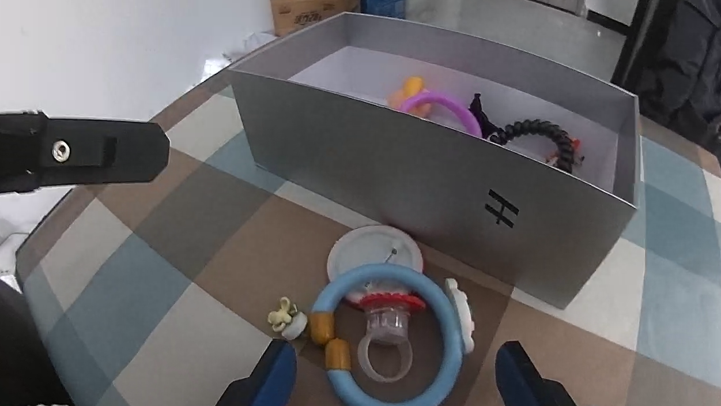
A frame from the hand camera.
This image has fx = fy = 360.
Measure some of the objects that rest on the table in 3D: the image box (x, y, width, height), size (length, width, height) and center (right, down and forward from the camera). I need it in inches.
1. clear pacifier: [357, 293, 69, 90], [1.1, 0.8, 0.7], [0.4, 1.9, 4.6] in

